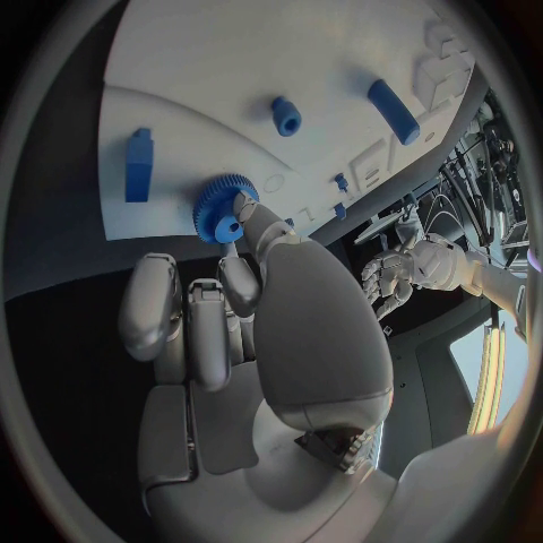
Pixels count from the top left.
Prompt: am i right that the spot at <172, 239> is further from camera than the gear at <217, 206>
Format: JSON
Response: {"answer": true}

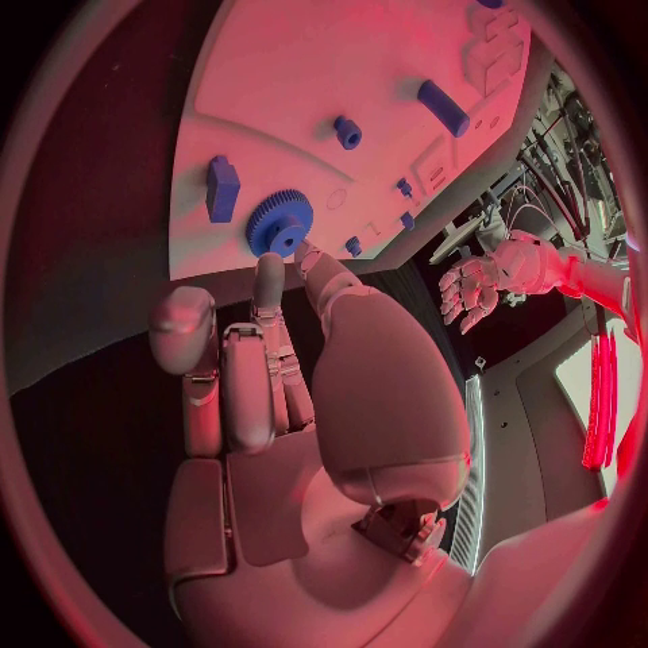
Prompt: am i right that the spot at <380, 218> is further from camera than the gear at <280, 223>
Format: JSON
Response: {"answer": true}

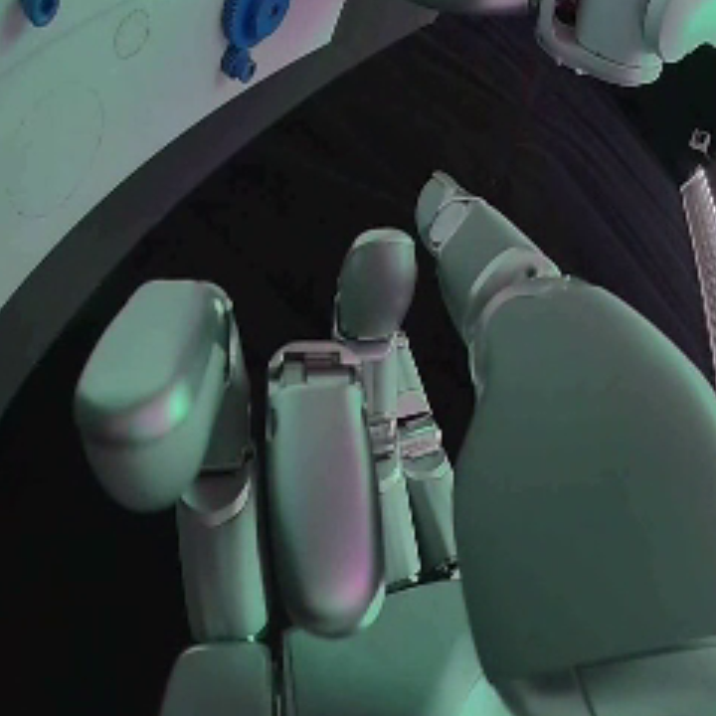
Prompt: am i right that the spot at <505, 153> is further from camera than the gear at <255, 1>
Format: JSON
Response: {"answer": true}

